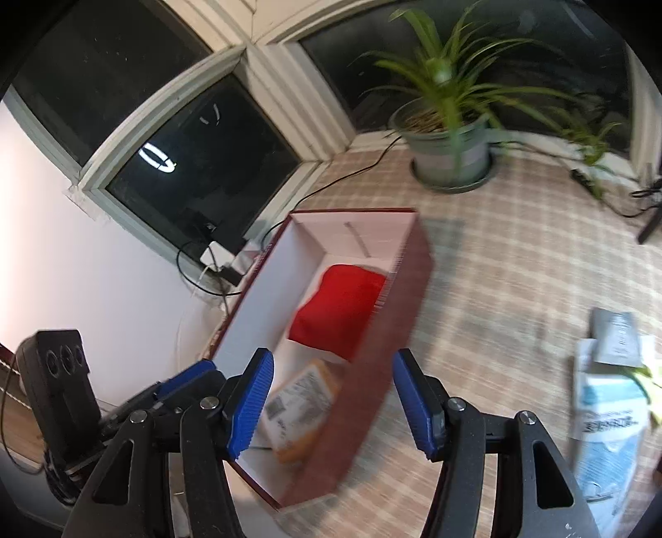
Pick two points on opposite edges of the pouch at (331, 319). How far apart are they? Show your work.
True span: about 11.3 cm
Opposite edges: (318, 349), (357, 266)
Apparent span = sqrt((357 - 318)^2 + (349 - 266)^2) = 92 px
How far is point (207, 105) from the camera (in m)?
0.370
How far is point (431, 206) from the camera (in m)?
0.358
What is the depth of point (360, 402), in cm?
20.7
